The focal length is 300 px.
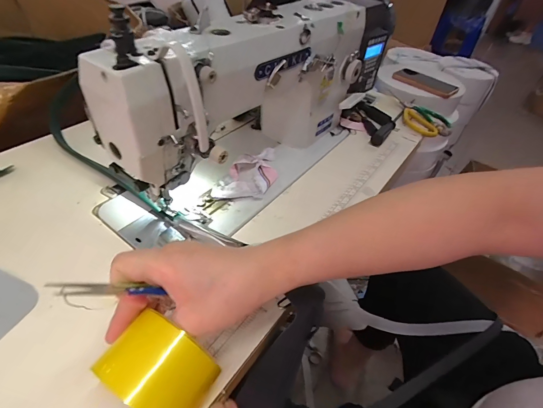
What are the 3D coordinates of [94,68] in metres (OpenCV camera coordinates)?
(-0.157, -0.120, 0.268)

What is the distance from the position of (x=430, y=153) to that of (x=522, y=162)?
200.1 cm

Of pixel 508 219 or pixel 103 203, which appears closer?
pixel 508 219

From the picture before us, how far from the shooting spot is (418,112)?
704mm

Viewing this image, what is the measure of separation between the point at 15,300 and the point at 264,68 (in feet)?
1.271

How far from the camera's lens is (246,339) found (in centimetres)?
31.6

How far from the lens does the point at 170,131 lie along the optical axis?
1.032ft

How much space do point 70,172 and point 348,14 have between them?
19.97 inches

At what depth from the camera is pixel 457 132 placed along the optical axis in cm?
110.9

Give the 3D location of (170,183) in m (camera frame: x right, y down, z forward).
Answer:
(-0.124, -0.025, 0.372)

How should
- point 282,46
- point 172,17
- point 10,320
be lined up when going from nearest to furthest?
point 10,320 → point 282,46 → point 172,17

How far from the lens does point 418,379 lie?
0.409 m

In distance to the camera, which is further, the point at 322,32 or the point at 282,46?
the point at 322,32

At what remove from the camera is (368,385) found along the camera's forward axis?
986 mm

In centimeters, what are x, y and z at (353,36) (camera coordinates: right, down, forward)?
(13.3, -27.1, 49.2)

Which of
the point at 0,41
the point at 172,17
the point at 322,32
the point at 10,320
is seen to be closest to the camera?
the point at 10,320

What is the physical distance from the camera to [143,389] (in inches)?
8.41

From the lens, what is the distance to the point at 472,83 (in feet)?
3.210

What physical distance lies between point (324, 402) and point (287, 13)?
38.64 inches

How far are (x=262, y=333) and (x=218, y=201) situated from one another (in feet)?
0.689

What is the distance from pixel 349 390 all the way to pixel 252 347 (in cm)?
73.3

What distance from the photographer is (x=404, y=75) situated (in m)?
0.869

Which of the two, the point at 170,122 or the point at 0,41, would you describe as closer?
the point at 170,122
